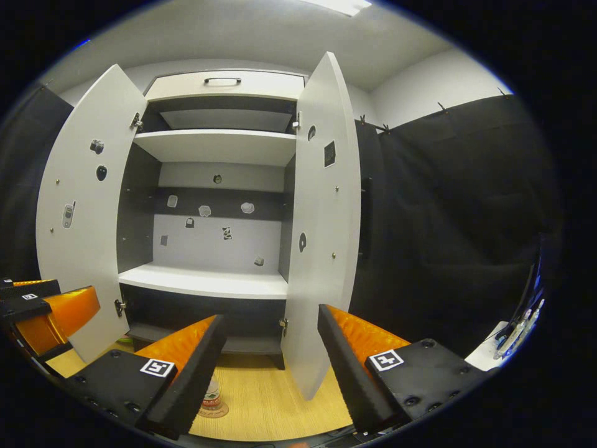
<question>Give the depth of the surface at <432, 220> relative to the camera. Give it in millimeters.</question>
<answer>It's about 912 millimeters away.</answer>
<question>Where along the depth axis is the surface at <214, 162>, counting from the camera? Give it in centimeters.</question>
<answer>That's 69.8 centimeters.</answer>
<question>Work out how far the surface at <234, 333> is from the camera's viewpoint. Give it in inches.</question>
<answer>It's roughly 21.0 inches from the lens.</answer>
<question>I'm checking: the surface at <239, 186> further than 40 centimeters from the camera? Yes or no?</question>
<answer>yes</answer>
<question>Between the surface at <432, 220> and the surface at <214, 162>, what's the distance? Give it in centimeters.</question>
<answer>~111.6 centimeters</answer>
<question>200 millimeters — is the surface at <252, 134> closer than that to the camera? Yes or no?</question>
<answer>no</answer>
